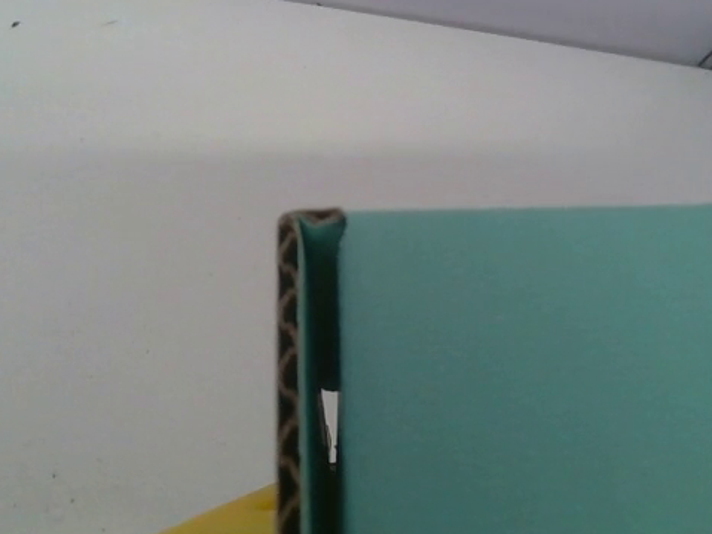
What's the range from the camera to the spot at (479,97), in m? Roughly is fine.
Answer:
around 0.40 meters
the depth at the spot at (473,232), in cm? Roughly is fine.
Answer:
around 6 centimeters
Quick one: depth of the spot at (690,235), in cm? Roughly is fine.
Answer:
around 6 centimeters
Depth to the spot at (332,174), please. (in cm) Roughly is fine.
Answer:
around 30 centimeters
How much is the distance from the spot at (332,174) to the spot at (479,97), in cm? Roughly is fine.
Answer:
around 16 centimeters
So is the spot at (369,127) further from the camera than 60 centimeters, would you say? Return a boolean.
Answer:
false
